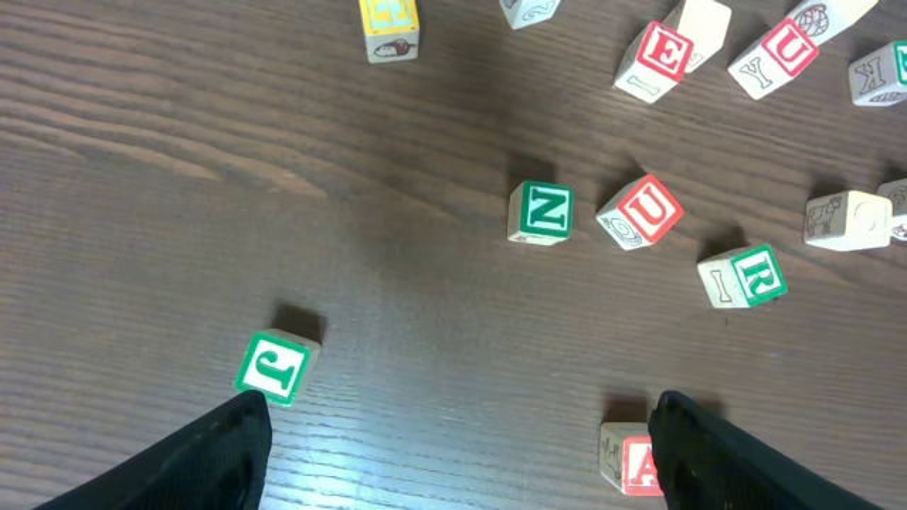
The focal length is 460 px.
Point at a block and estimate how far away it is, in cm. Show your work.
Pixel: (638, 217)
Edge pixels: (615, 239), (665, 189)
Span in the image = sqrt((665 - 615)**2 + (239 - 189)**2) = 71 px
Real span ~ 4.0 cm
Depth = focal length * real span / span in the image = 460 * 4.0 / 71 = 25.9 cm
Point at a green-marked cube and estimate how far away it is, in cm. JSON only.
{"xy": [540, 213], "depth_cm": 25.0}
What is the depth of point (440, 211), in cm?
27.4
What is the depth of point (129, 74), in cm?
26.1
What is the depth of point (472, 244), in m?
0.274
